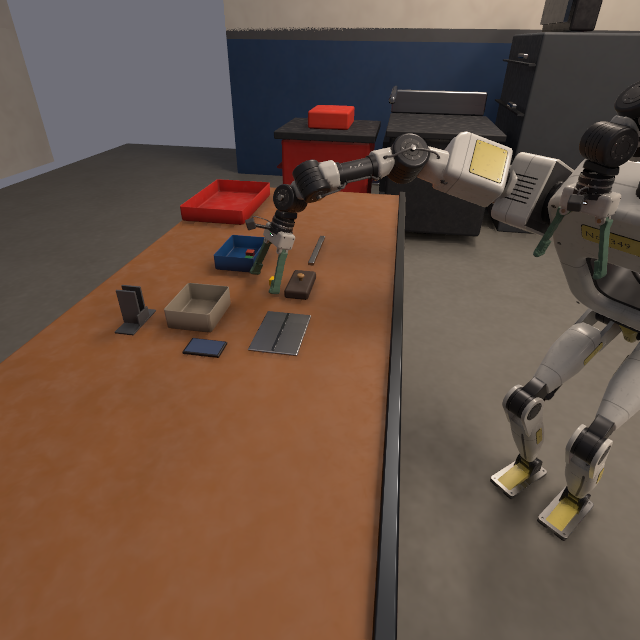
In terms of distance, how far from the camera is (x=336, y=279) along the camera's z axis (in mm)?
1362

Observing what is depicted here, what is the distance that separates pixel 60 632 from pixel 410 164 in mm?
1152

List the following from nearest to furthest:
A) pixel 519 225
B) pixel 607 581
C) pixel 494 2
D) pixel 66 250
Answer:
pixel 519 225 → pixel 607 581 → pixel 66 250 → pixel 494 2

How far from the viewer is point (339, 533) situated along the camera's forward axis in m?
0.659

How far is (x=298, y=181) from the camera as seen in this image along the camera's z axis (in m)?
1.145

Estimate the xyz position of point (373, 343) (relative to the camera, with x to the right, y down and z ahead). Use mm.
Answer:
(130, 57, 1076)

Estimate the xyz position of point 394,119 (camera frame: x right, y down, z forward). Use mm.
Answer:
(652, -1756, 3871)

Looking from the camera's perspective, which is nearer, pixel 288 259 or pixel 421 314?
pixel 288 259

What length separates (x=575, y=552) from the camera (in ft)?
4.970

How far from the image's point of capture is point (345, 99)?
509.2cm

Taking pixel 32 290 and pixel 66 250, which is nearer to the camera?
pixel 32 290

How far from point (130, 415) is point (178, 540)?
0.300 metres

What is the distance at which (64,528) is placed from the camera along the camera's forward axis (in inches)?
25.98

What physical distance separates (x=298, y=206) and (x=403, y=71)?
4491mm

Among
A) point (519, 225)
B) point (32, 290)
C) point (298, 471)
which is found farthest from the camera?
point (32, 290)

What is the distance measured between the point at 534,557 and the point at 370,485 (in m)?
1.134

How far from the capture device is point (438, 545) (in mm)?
1529

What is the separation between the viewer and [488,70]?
4.715 metres

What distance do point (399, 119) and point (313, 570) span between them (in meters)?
3.946

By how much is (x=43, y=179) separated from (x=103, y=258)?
9.241 ft

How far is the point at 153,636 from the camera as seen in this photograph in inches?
21.34

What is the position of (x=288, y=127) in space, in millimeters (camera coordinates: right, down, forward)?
(-271, -1656, 3801)
